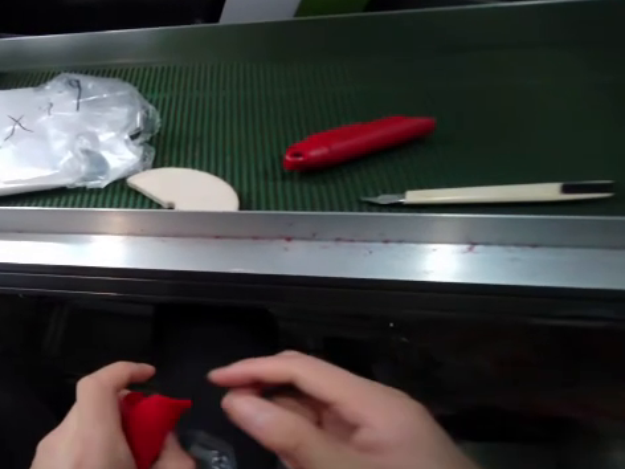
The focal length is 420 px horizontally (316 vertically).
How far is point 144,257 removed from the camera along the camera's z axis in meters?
0.301

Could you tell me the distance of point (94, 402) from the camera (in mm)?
170

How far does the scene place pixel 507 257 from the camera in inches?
14.40

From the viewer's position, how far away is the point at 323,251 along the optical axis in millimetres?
336

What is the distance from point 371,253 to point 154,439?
219mm

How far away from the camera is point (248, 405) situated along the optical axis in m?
0.188

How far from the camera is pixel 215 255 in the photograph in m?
0.316

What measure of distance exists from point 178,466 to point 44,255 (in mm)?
205

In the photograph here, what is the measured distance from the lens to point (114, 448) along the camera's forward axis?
16.2 centimetres

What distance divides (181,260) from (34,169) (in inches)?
6.52

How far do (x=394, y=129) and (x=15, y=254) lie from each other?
0.327 m

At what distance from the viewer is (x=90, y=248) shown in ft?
0.948

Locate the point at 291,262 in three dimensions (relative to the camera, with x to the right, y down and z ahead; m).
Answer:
(-0.013, 0.026, 0.327)

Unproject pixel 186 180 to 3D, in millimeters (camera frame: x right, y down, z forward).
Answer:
(-91, -60, 342)

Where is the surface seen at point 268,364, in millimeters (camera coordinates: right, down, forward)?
(-17, 81, 211)

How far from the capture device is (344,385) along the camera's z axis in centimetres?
20.1
